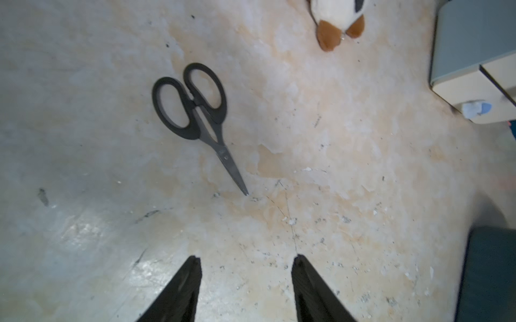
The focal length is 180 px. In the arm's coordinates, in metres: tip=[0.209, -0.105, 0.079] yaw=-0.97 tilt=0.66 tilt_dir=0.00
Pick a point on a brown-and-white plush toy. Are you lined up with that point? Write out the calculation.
Brown-and-white plush toy: at (337, 15)
Going straight down, the gripper lands at: (219, 227)
Error right in the picture ≈ 0.120 m
Error up in the picture ≈ 0.202 m
Picture right, in the arm's axes = (cos(yaw), sin(yaw)) = (cos(-0.97), sin(-0.97)) = (0.565, -0.825)
Picture up, in the arm's axes = (-sin(yaw), cos(yaw)) = (0.825, 0.565)
Move = error right · picture right + error up · picture up = 0.120 · (0.565, -0.825) + 0.202 · (0.825, 0.565) = (0.234, 0.015) m
Goal = tip + move = (0.209, -0.105) + (0.234, 0.015) = (0.443, -0.090) m
Length of the move = √(0.234² + 0.015²) = 0.234 m
Lined up (within 0.02 m)? 0.234 ≥ 0.02, so no
